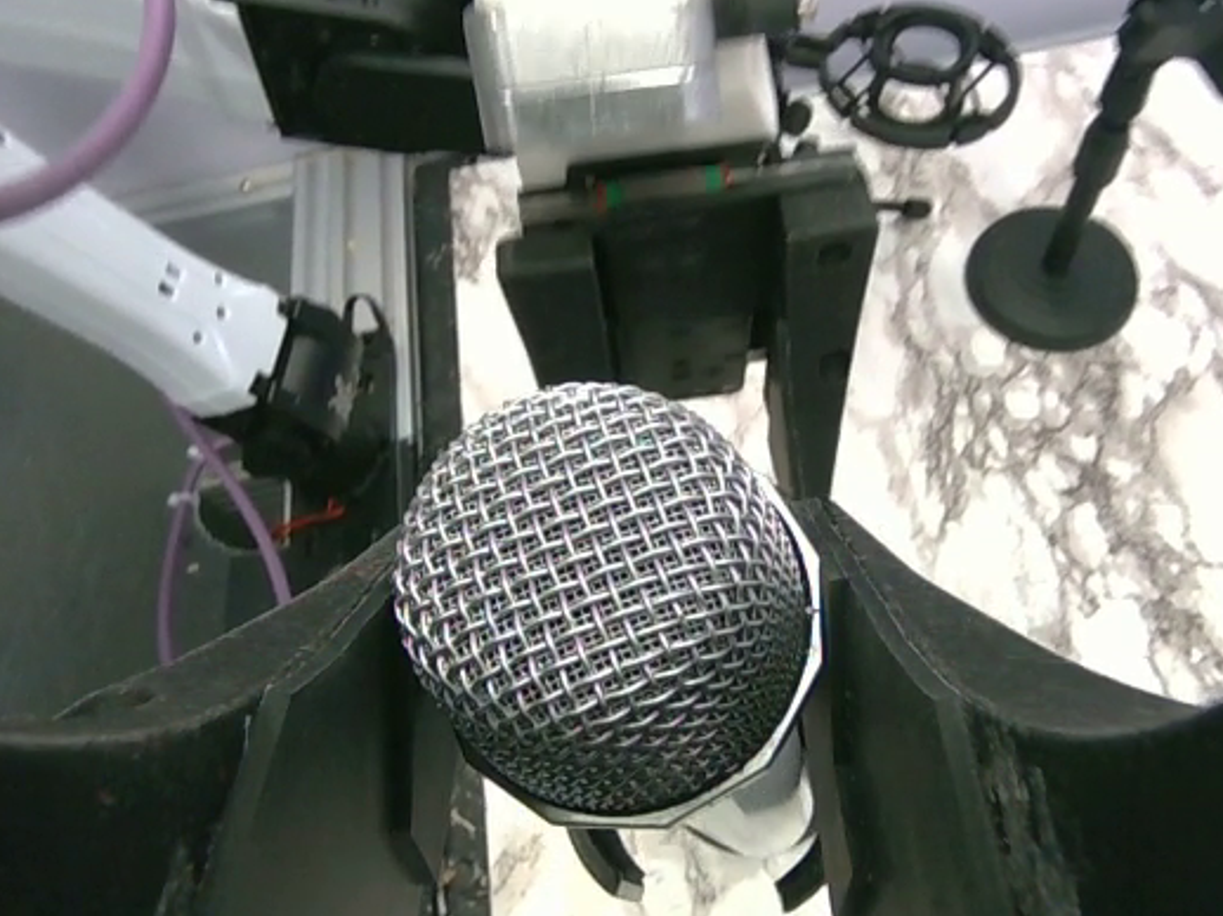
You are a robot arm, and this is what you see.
In which direction, left or right, would the stand at (1054, 279) travel across the frame if it were brought toward the middle?
[A] left
[B] right

[A] left

Which way should the stand at (1054, 279) slide to reach the nearer side edge of the photo, right or left?
[A] left
[B] right

[B] right

